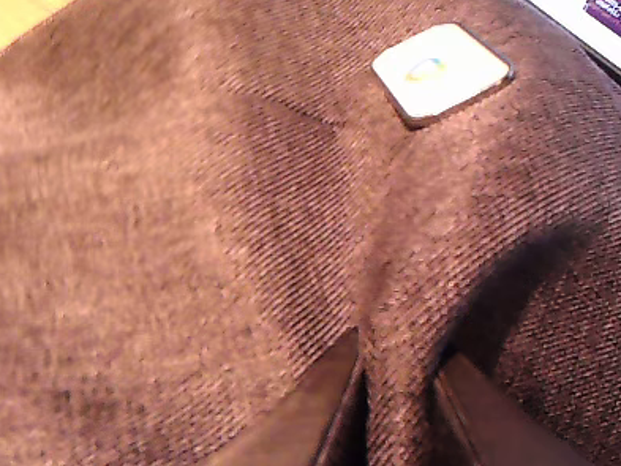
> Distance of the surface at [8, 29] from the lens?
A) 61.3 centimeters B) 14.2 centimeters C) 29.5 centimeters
A) 61.3 centimeters
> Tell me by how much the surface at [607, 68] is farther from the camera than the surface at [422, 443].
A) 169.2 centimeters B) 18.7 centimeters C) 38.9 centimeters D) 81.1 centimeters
C) 38.9 centimeters
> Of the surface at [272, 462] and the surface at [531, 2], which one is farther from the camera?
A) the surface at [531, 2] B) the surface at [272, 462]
A) the surface at [531, 2]
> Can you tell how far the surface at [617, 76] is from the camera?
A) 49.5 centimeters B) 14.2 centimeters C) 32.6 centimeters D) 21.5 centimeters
A) 49.5 centimeters
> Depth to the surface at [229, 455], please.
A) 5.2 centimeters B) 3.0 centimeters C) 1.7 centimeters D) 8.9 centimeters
D) 8.9 centimeters
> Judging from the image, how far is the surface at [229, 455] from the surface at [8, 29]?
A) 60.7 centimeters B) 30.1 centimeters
A) 60.7 centimeters
